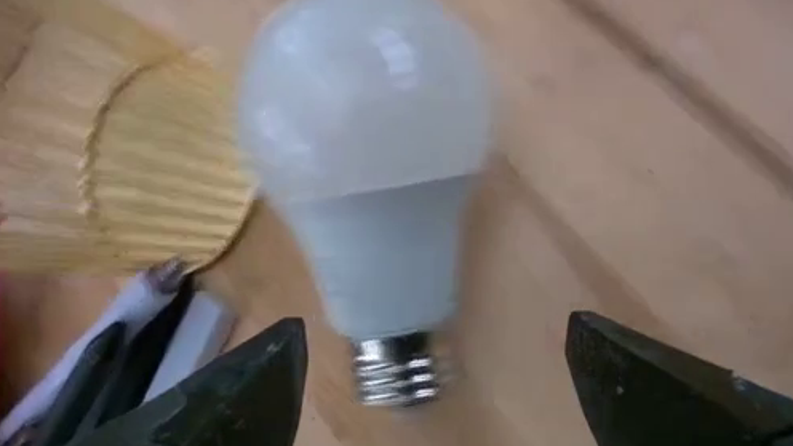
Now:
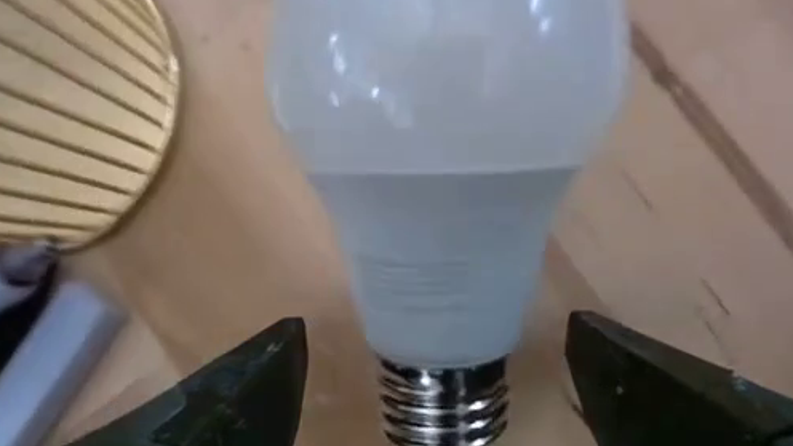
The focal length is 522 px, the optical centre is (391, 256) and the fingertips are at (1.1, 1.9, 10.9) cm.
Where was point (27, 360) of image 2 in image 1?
[177, 351]
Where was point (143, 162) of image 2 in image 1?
[242, 198]
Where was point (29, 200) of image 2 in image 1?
[174, 235]
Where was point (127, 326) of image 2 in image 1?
[239, 324]
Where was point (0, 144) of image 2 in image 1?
[155, 198]
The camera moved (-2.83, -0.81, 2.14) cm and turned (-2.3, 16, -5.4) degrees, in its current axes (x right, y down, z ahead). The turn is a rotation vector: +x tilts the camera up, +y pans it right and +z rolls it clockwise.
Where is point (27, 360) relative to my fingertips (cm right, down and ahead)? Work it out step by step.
Same point in image 1: (177, 351)
Lens distortion: small
With the camera's turn undone = (177, 351) rotated by (2.3, -16, 5.4) degrees = (-28, 313)
Shift in x = -28 − 27 = -55 px
Pixels from centre = -28 − 391 = -419 px
Depth = (focal length × move right − pixels from centre × move ahead) / shift = (522 × (-2.83) − (-419) × 2.14) / (-55) = (-1477.26 − (-896.66)) / (-55) = -580.6 / (-55) = 10.6 cm
Right of the camera = (x − centre x) × depth / focal length = (27 − 391) × 10.6 / 522 = -7.4 cm
Down from the camera = (y − centre y) × depth / focal length = (360 − 256) × 10.6 / 522 = 2.1 cm
Offset = (right, down, depth) − fingertips = (-7.4, 2.1, 10.6) − (1.1, 1.9, 10.9) = (-8.5, 0.2, -0.3) cm
If I closed now, would that point be between the fingertips? no
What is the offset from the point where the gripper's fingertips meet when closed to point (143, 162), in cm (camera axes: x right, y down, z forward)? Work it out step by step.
Same point in image 1: (242, 198)
Lens distortion: small
With the camera's turn undone = (242, 198) rotated by (2.3, -16, 5.4) degrees = (73, 144)
Shift in x = 73 − 143 = -70 px
Pixels from centre = 73 − 391 = -318 px
Depth = (focal length × move right − pixels from centre × move ahead) / shift = (522 × (-2.83) − (-318) × 2.14) / (-70) = (-1477.26 − (-680.52)) / (-70) = -796.74 / (-70) = 11.4 cm
Right of the camera = (x − centre x) × depth / focal length = (143 − 391) × 11.4 / 522 = -5.4 cm
Down from the camera = (y − centre y) × depth / focal length = (162 − 256) × 11.4 / 522 = -2.1 cm
Offset = (right, down, depth) − fingertips = (-5.4, -2.1, 11.4) − (1.1, 1.9, 10.9) = (-6.5, -4.0, 0.5) cm
If I closed now, would that point be between the fingertips? no
